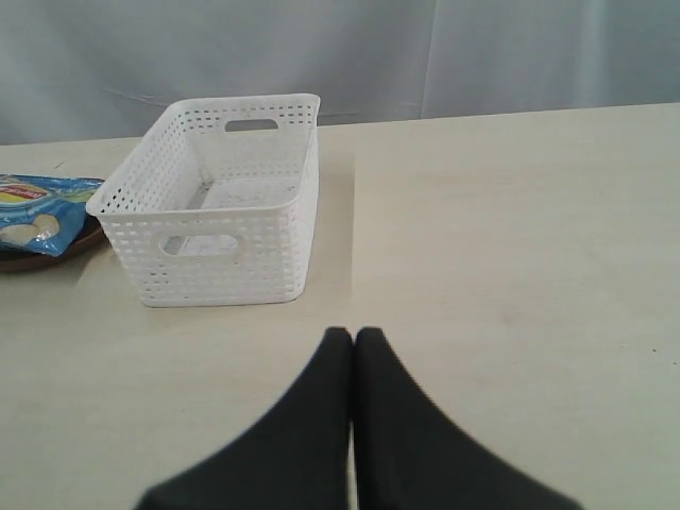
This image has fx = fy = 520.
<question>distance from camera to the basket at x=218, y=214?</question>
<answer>34.4 cm.</answer>
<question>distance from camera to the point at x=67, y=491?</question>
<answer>28.9 cm.</answer>
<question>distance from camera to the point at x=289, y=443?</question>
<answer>7.0 cm.</answer>
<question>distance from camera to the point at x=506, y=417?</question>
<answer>30.7 cm.</answer>
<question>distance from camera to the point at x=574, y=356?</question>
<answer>34.1 cm.</answer>
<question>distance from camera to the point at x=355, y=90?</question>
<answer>80.9 cm.</answer>
